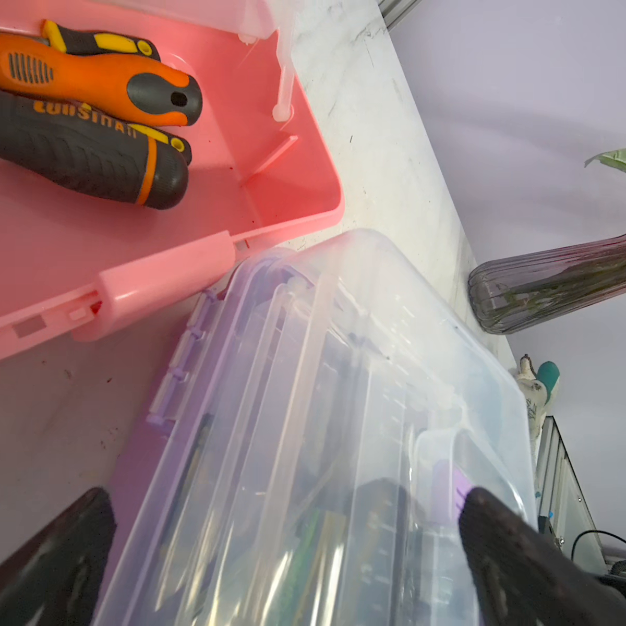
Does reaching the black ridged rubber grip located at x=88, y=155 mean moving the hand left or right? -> Left
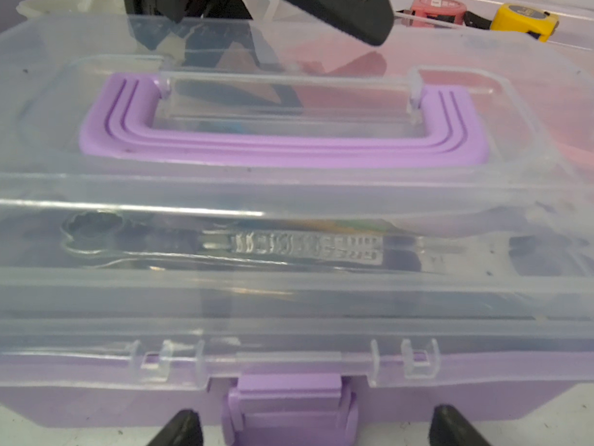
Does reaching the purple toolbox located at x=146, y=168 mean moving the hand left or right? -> Left
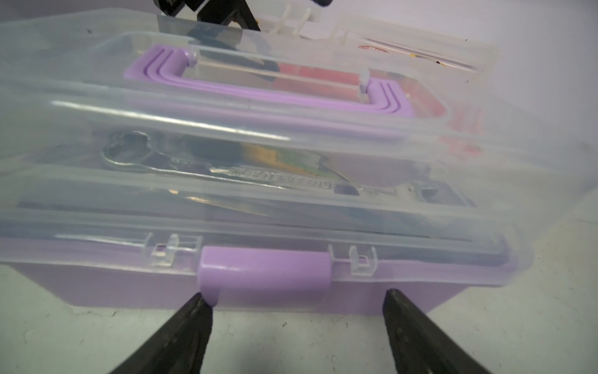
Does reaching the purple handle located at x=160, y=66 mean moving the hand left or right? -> Left
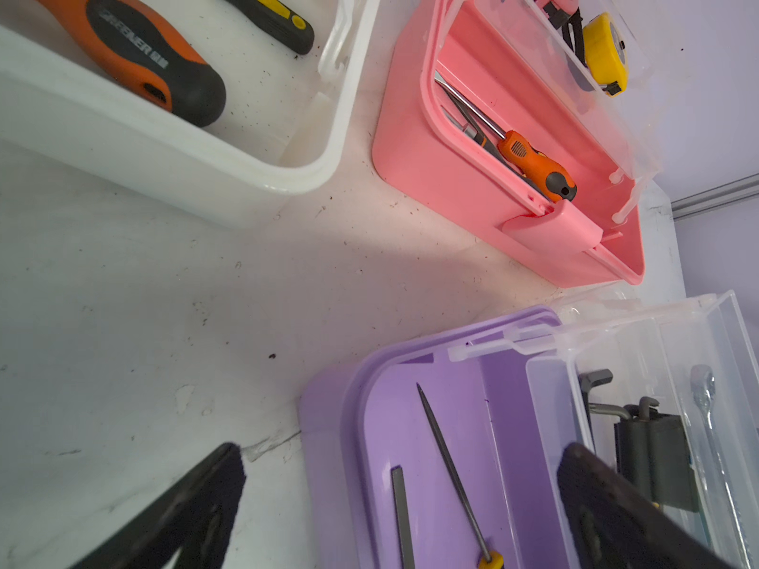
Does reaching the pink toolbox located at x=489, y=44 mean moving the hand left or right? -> Right
